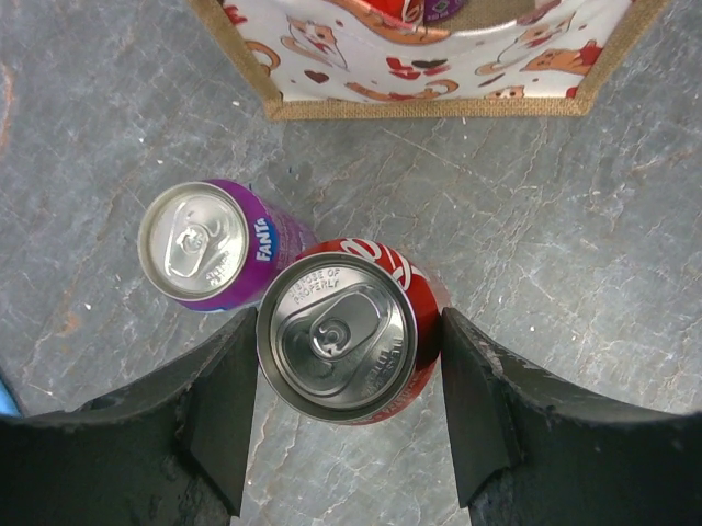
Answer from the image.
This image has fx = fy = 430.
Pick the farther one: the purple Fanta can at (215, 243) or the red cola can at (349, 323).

The purple Fanta can is more distant.

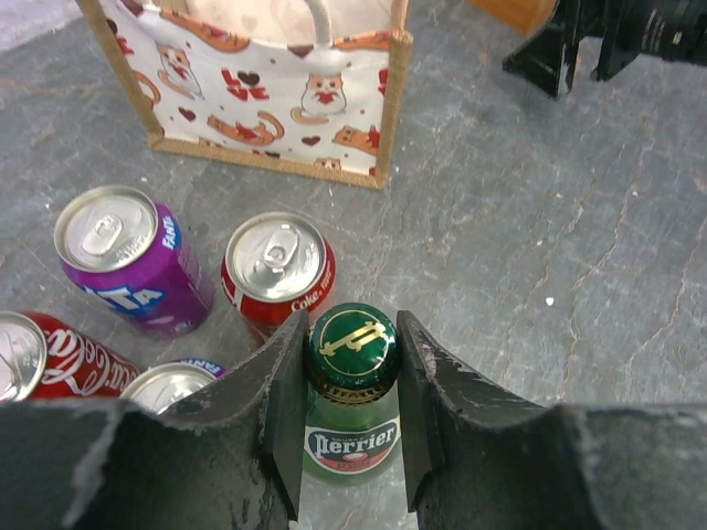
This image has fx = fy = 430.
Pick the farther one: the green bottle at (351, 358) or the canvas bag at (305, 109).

The canvas bag is more distant.

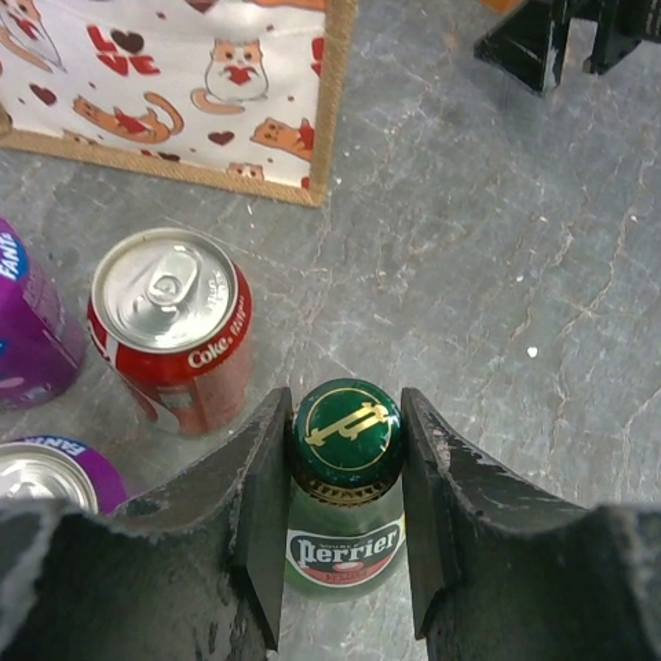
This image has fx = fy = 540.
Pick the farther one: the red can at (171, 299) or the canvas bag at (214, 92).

The canvas bag is more distant.

